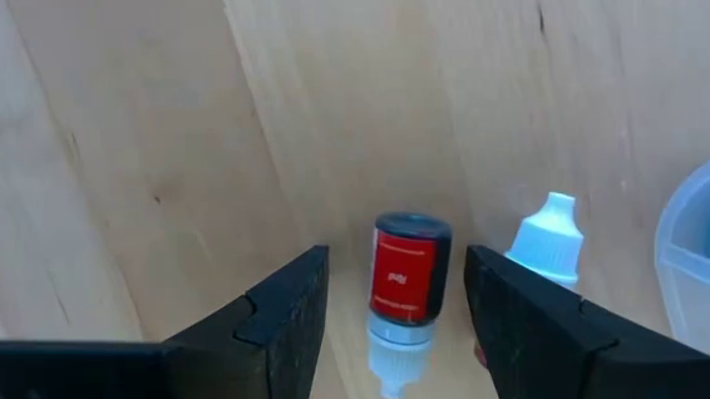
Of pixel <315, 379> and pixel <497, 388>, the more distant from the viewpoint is pixel <315, 379>.
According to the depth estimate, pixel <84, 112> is 9.6 centimetres from the camera.
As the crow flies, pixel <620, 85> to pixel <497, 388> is 8.1 centimetres.
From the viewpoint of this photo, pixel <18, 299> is 10.4 centimetres away.
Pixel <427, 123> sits 10.3 centimetres from the camera.
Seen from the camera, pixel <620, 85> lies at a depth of 10.4 centimetres.
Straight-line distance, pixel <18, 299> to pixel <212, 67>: 7.9 centimetres.
